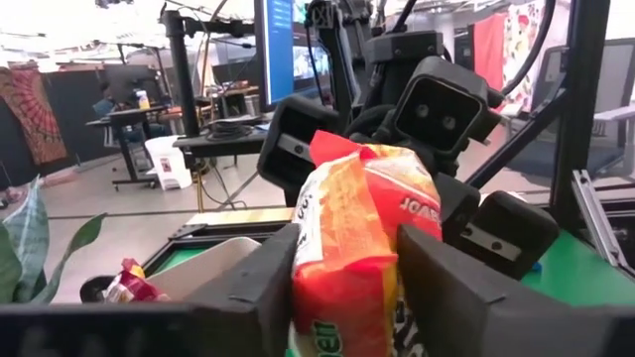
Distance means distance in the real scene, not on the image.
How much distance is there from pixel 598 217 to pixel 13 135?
6.208m

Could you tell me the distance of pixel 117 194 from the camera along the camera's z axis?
12.743ft

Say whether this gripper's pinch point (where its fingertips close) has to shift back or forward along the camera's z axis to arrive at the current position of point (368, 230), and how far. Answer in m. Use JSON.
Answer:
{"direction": "back", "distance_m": 0.021}

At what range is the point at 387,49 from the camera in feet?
0.821

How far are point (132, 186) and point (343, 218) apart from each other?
4.721 meters

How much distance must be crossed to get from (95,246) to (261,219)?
264.1cm

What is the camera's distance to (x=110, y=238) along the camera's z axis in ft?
9.116

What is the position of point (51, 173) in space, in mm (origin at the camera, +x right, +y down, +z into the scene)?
(-4094, -130, 4837)

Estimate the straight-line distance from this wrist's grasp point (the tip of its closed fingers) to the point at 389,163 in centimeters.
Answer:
2.9

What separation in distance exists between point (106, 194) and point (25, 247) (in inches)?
170.85

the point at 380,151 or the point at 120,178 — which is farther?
the point at 120,178

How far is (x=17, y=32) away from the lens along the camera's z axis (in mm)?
4447

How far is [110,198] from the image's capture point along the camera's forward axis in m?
3.745

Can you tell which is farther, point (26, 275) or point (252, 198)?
point (252, 198)

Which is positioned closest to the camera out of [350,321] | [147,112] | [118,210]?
[350,321]

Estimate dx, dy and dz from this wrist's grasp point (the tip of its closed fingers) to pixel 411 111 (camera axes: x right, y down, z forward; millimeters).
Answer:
(48, -64, 96)

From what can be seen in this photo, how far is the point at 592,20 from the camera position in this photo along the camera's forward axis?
17.44 inches

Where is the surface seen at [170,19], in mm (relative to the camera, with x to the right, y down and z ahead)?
(-455, -492, 966)

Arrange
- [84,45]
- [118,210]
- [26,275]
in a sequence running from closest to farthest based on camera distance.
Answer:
1. [26,275]
2. [118,210]
3. [84,45]

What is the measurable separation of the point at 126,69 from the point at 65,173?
222.0 centimetres

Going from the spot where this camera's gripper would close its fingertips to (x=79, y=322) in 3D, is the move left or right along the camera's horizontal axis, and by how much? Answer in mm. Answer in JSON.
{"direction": "left", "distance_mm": 37}

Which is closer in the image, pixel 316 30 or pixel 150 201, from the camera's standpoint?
pixel 316 30

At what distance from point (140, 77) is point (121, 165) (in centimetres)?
167.9

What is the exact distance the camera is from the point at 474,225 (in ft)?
0.664

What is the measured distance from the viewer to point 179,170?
3904mm

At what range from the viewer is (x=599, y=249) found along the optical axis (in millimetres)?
463

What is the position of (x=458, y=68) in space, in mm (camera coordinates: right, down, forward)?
(89, -72, 205)
